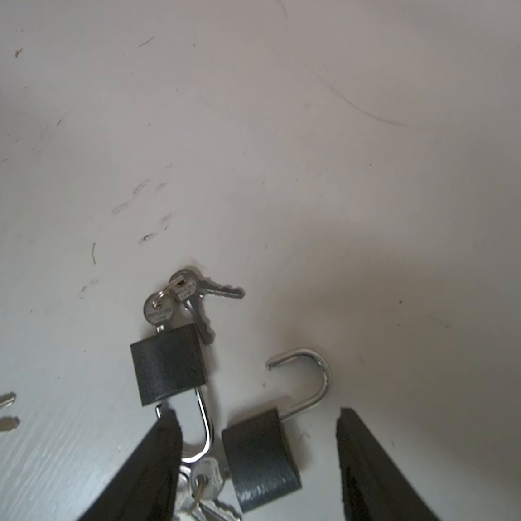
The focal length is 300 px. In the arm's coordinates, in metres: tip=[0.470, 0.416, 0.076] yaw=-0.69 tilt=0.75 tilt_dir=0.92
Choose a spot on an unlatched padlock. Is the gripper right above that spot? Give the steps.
Unlatched padlock: at (258, 463)
Spot straight below the gripper: (261, 395)
Error right in the picture ≈ -0.001 m
Error up in the picture ≈ -0.025 m
Picture right, in the arm's axes = (cos(yaw), sin(yaw)) = (cos(-0.69), sin(-0.69)) = (0.771, -0.637)
Picture up, in the arm's axes = (-sin(yaw), cos(yaw)) = (0.637, 0.771)
Move = error right * picture right + error up * picture up = -0.001 * (0.771, -0.637) + (-0.025) * (0.637, 0.771) = (-0.017, -0.019) m
Target = tip + move = (0.470, 0.416) + (-0.017, -0.019) = (0.453, 0.397) m
Length of the move = sqrt((-0.017)^2 + (-0.019)^2) = 0.025 m
Lined up (within 0.02 m)? 0.025 >= 0.02, so no
